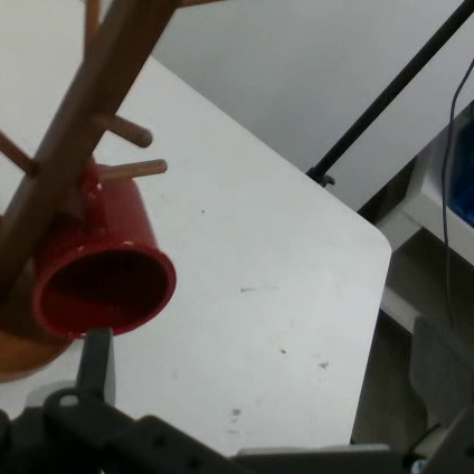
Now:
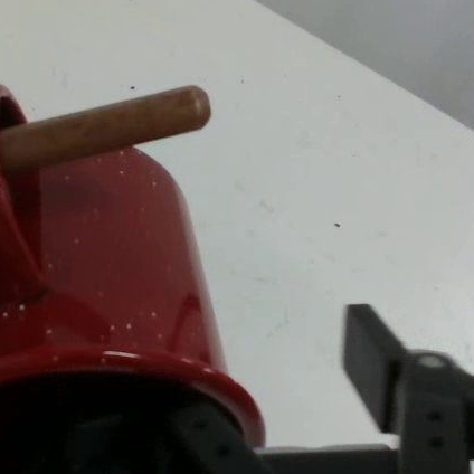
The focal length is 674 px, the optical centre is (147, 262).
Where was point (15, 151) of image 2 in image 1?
[103, 177]
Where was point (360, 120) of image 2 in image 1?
[219, 151]
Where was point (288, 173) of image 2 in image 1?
[177, 181]
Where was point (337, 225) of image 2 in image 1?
[203, 211]
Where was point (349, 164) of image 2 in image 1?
[211, 178]
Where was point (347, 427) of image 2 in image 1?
[200, 312]
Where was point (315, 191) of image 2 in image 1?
[191, 193]
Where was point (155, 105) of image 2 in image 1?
[151, 167]
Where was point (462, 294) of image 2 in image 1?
[264, 256]
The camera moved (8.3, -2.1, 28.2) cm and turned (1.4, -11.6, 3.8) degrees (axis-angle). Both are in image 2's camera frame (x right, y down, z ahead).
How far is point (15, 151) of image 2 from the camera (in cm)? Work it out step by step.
In image 1: (103, 177)
Lens distortion: small
Corrected for the turn = (103, 177) rotated by (-1.4, 11.6, -3.8) degrees = (235, 192)
Shift in x = 235 - 15 = 220 px
Pixels from centre = 235 - 147 = 88 px
Depth = (focal length * move right - pixels from centre * move ahead) / shift = (674 * 8.3 - 88 * 28.2) / 220 = (5594.2 - 2481.6) / 220 = 3112.6 / 220 = 14.1 cm
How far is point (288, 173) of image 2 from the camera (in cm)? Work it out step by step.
In image 1: (177, 181)
Lens distortion: small
Corrected for the turn = (177, 181) rotated by (-1.4, 11.6, -3.8) degrees = (311, 189)
Shift in x = 311 - 288 = 23 px
Pixels from centre = 311 - 147 = 164 px
Depth = (focal length * move right - pixels from centre * move ahead) / shift = (674 * 8.3 - 164 * 28.2) / 23 = (5594.2 - 4624.8) / 23 = 969.4 / 23 = 42.1 cm
